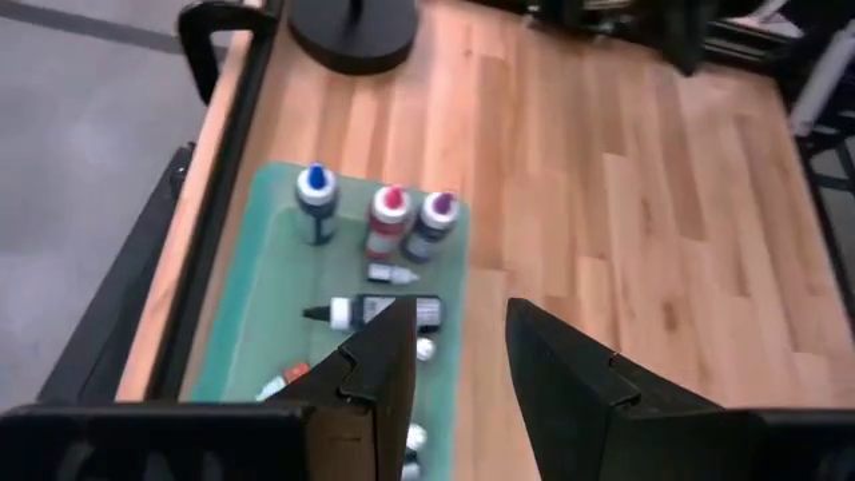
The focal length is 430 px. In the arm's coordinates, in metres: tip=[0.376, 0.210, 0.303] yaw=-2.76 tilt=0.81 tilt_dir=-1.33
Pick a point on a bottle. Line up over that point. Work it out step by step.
Bottle: pixel (315, 179)
Spot straight below the gripper: (391, 415)
Offset right in the image ~ -0.074 m
Offset up in the image ~ 0.160 m
Image right, in the arm's axes = (cos(yaw), sin(yaw)) = (cos(-2.76), sin(-2.76)) = (-0.928, -0.372)
Image up, in the arm's axes = (-sin(yaw), cos(yaw)) = (0.372, -0.928)
Move = offset right * image right + offset up * image up = -0.074 * (-0.928, -0.372) + 0.160 * (0.372, -0.928) = (0.128, -0.121) m
New position = tip + move = (0.376, 0.210) + (0.128, -0.121) = (0.504, 0.089) m
Length of the move = sqrt(0.128**2 + (-0.121)**2) = 0.176 m
Lined up before moving (within 0.02 m)? 0.176 >= 0.02, so no
